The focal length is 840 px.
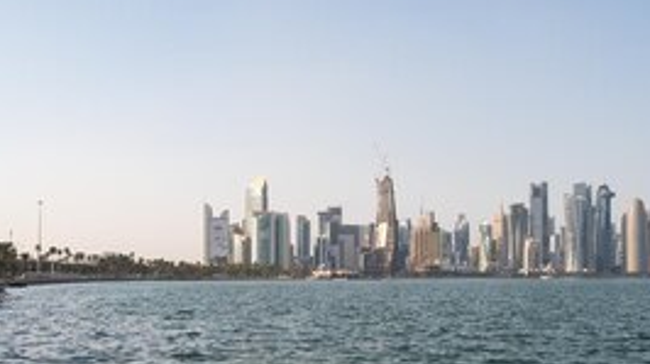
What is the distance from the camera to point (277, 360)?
32.6 metres

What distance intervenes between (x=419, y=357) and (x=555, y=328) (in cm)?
2262

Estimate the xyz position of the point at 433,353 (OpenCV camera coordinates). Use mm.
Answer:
(4572, 7208, 35100)

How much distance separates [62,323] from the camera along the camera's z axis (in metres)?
59.3

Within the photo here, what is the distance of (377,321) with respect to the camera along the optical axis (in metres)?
62.6

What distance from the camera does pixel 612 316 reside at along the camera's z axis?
6905 centimetres

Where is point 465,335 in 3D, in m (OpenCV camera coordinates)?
(7.77, 8.54, 46.14)

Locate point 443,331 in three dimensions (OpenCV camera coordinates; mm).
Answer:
(7173, 9050, 50526)

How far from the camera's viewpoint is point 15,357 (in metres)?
34.7

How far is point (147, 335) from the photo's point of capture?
4749 cm

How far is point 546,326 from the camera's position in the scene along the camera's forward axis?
5549 centimetres

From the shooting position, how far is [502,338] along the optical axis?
4466 centimetres

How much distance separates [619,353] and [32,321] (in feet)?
142

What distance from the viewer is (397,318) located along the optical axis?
217 feet
